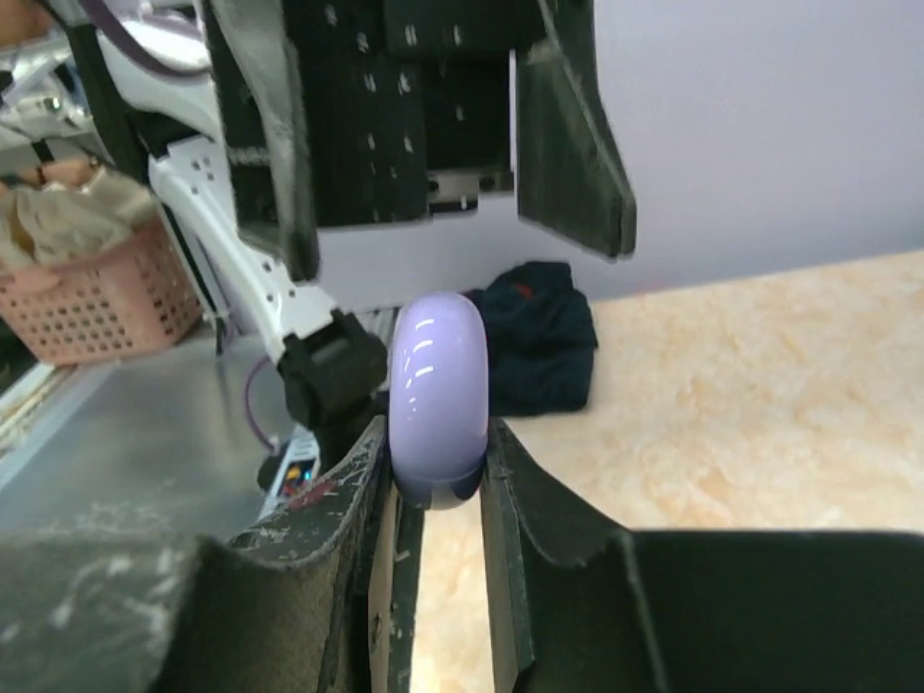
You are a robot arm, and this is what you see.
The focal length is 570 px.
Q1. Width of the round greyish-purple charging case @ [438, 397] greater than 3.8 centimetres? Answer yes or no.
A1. no

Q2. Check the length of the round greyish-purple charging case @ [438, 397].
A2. ~4.5 centimetres

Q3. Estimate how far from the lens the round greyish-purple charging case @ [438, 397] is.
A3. ~10.8 centimetres

